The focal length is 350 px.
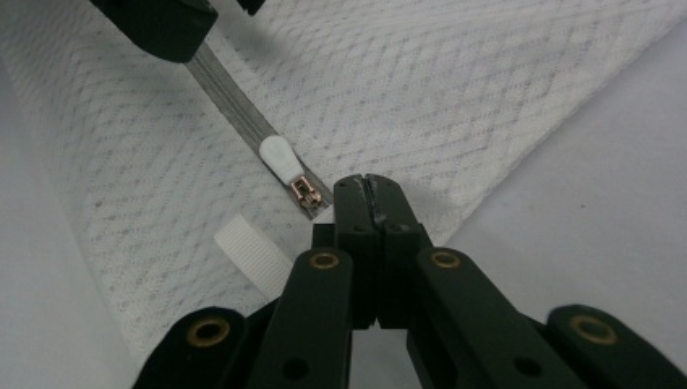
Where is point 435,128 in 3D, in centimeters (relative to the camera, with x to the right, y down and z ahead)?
(3.2, -2.3, 12.2)

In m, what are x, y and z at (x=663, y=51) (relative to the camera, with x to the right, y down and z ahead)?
(0.110, -0.049, 0.120)

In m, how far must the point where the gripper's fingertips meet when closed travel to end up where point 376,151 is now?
0.023

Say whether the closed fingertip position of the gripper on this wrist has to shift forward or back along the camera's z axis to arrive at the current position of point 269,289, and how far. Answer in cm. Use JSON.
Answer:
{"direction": "back", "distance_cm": 3.0}

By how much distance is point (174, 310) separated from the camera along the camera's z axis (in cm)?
10.1

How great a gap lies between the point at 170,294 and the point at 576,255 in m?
0.119

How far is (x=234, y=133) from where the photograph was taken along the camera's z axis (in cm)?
13.6

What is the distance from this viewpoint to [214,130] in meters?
0.137

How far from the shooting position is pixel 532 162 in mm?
113

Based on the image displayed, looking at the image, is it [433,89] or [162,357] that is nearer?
[162,357]

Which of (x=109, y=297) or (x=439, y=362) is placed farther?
(x=109, y=297)

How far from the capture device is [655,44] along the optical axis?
0.122m

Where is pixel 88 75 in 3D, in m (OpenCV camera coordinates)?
(-0.107, -0.050, 0.147)

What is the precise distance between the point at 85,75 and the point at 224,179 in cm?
8.1

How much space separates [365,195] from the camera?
3.49 inches

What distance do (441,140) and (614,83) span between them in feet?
0.203

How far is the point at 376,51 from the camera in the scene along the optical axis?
13.5 centimetres

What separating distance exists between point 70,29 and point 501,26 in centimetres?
18.3

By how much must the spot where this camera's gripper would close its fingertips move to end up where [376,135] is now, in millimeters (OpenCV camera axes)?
(3, -27, 13)

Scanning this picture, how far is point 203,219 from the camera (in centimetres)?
12.4

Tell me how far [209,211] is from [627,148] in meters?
0.139

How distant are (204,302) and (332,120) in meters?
0.075

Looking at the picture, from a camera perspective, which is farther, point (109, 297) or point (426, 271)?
point (109, 297)

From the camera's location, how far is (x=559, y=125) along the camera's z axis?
0.382 feet

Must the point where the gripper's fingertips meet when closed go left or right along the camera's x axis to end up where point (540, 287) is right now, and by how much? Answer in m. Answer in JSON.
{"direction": "right", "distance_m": 0.047}

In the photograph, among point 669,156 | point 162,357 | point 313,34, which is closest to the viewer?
point 162,357

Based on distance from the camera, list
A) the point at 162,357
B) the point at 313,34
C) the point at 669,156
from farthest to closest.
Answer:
the point at 313,34, the point at 669,156, the point at 162,357
